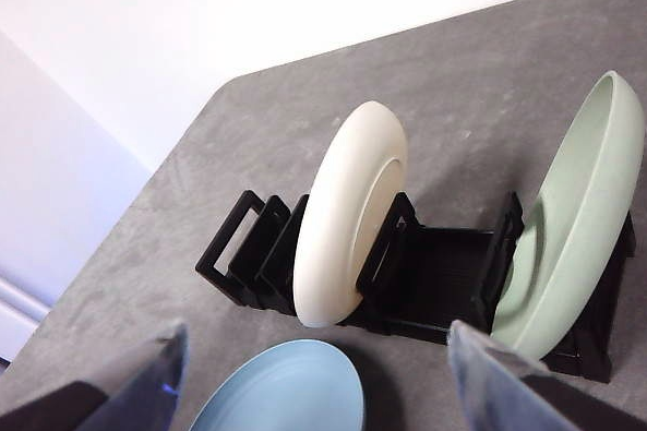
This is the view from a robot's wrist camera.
To get the tool pointing straight at the blue plate at (270, 418), which way do I go and by how much (centimetres)?
Answer:
4.7 left, 25.3 down
Does the pale green plate at (574, 231) appear on the right-hand side relative to the gripper? Reply YES or NO.
Answer:
YES
Where does the cream-white plate at (350, 210) sit laterally compared with the fingertips (centimetres)?
Answer:
2.2 right
Estimate how much forward motion is left before the fingertips come level with the blue plate at (270, 418). In centimetres, please. Digits only.
Answer:
25.9
Tell me whether the jaws would still fall short of the pale green plate at (574, 231) once pushed 4.2 centimetres along their axis. Reply YES or NO.
Answer:
YES
